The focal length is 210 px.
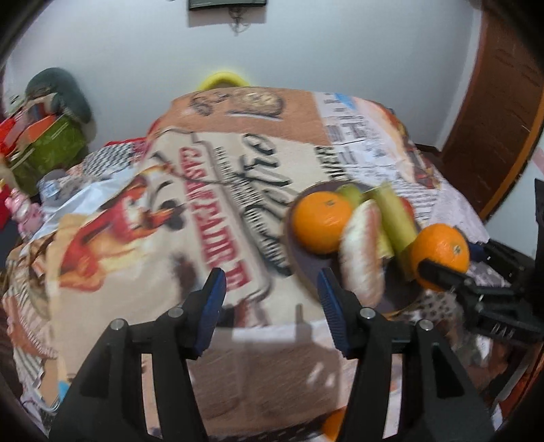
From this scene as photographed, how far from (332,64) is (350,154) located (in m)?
1.037

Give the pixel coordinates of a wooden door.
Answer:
(493, 118)

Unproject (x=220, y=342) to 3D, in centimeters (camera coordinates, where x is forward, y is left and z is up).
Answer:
(16.0, 4.6, -11.1)

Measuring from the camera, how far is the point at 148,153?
0.898 ft

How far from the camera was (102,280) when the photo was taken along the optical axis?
151mm

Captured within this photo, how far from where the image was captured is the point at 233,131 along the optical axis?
365mm

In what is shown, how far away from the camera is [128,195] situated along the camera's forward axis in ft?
0.682

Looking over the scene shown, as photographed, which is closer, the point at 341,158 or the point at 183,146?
the point at 183,146

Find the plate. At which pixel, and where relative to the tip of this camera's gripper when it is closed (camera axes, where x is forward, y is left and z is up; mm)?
(289, 232), offset (94, -18, 21)

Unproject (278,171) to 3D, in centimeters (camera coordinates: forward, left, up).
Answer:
(34.1, -1.0, 7.8)

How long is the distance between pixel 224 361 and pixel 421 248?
0.195m

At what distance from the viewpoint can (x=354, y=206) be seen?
228 millimetres

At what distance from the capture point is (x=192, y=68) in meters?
0.875

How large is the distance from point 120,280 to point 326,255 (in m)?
0.220

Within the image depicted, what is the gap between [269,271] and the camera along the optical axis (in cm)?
20.6

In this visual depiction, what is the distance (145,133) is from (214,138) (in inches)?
43.59

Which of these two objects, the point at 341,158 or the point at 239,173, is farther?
the point at 341,158

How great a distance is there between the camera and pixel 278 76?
1023mm

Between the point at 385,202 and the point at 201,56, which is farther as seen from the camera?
the point at 201,56
